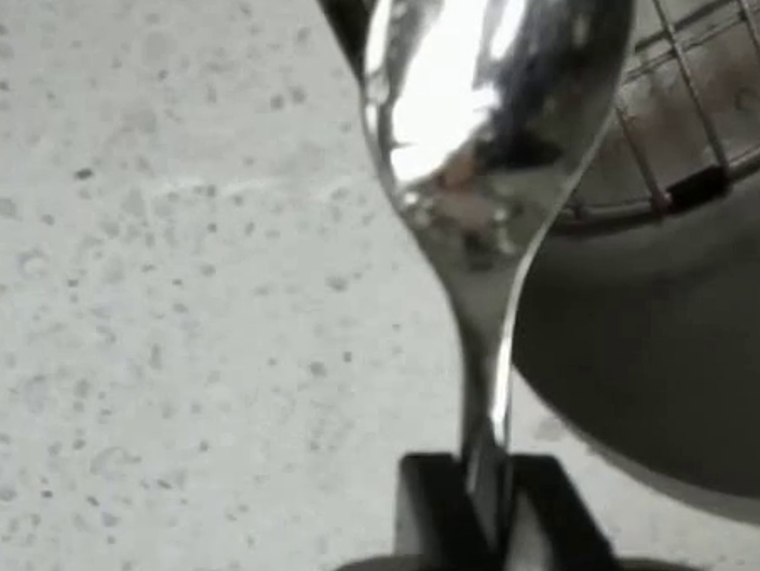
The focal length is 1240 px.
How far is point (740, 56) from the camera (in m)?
0.454
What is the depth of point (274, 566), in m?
0.266
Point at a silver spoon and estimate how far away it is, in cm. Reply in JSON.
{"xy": [505, 19], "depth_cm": 15.2}
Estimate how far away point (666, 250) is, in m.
0.456
